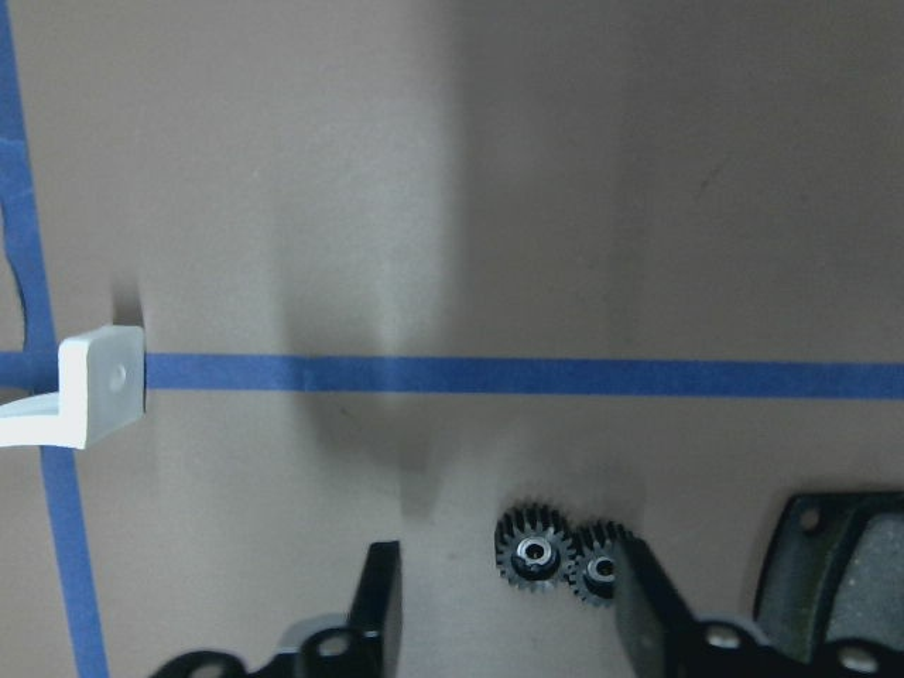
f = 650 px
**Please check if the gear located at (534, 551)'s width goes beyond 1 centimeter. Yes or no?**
yes

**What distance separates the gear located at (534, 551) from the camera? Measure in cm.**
18.2 centimeters

